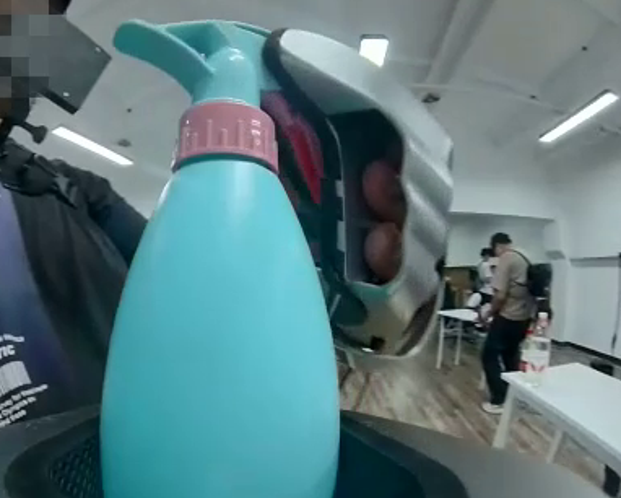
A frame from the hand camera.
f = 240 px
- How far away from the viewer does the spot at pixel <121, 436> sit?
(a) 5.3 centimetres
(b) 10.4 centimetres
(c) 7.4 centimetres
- c
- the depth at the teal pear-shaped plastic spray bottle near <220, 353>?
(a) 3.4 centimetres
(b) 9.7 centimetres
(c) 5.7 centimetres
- b
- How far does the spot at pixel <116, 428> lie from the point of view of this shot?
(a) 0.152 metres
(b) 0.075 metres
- b
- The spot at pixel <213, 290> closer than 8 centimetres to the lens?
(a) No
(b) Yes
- a
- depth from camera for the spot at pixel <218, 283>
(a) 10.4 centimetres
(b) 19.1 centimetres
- a
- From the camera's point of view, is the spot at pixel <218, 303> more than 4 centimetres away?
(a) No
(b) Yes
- b
